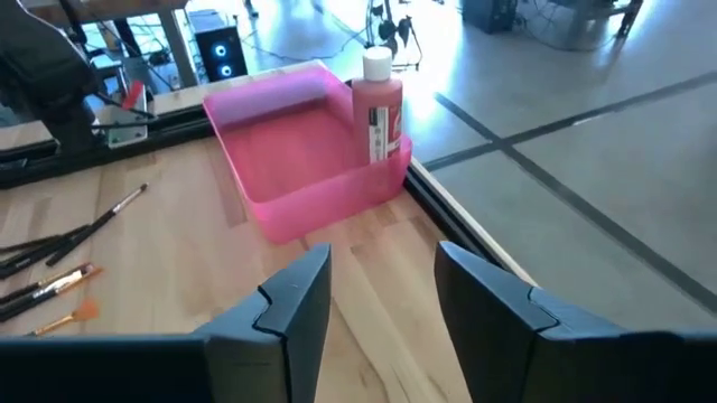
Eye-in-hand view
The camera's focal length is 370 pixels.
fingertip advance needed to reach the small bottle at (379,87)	26 cm.
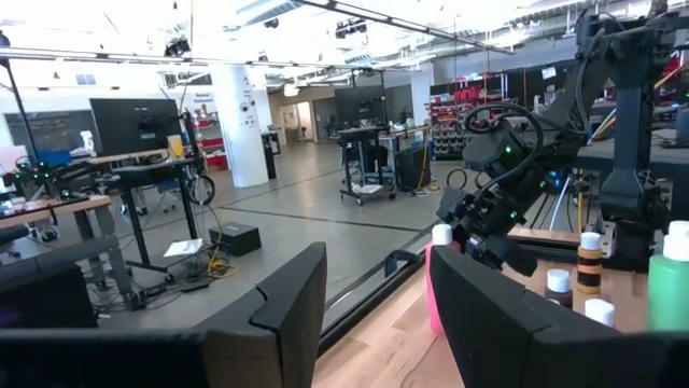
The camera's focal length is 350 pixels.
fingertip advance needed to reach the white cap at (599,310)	22 cm.
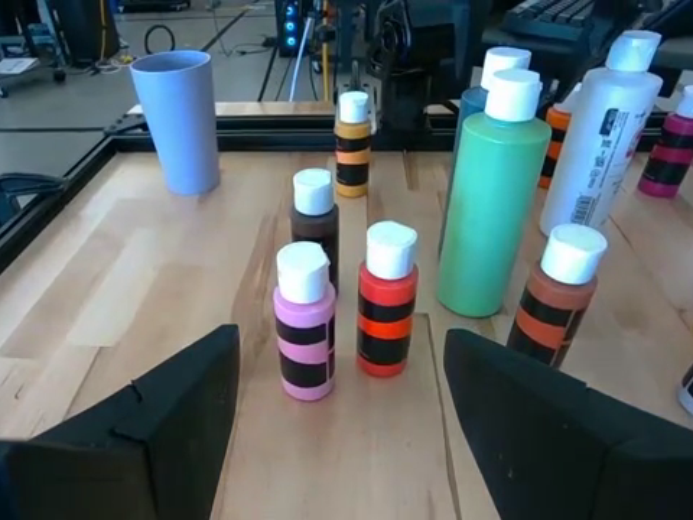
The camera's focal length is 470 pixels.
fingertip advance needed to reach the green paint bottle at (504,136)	17 cm.
